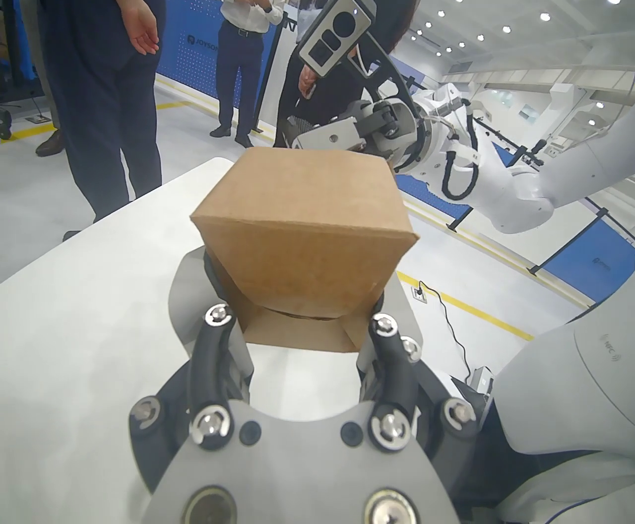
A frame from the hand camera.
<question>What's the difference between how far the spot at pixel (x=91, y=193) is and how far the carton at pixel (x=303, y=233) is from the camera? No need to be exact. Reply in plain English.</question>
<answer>I'd say 72 cm.</answer>
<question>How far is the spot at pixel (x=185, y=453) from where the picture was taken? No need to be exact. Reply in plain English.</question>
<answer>Close to 5 cm.</answer>
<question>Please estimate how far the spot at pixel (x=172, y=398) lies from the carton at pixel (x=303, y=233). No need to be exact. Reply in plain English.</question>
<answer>They're about 7 cm apart.</answer>
